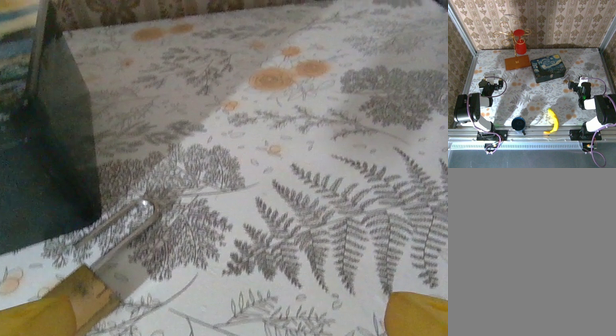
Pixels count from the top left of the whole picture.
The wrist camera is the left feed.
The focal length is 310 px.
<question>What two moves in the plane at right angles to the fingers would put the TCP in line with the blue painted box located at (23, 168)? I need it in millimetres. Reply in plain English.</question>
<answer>The alignment correction needed for the blue painted box located at (23, 168) in the tool frame is 97 mm to the left and 20 mm up.</answer>
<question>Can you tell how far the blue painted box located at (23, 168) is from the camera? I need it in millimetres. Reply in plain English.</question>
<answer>The range from the camera to the blue painted box located at (23, 168) is 147 mm.</answer>
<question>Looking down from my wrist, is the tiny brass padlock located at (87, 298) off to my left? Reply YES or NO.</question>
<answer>YES.</answer>
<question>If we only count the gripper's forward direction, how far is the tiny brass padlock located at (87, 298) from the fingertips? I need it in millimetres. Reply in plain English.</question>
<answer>The forward distance from the fingertips along the gripper's axis to the tiny brass padlock located at (87, 298) is 45 mm.</answer>
